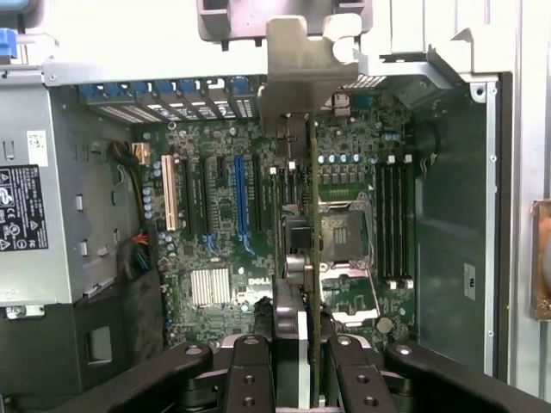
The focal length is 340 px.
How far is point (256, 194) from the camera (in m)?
0.392
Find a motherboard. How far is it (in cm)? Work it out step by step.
Location: (222, 188)
Opposite edges: (151, 249), (412, 214)
Span in pixels = √((412 - 151)² + (249 - 214)²) = 263 px
Physical span ≈ 31.0 cm
Distance from the camera = focal length · physical span / span in pixels = 340 · 31.0 / 263 = 40.1 cm
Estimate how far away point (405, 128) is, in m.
0.396
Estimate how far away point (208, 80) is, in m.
0.280
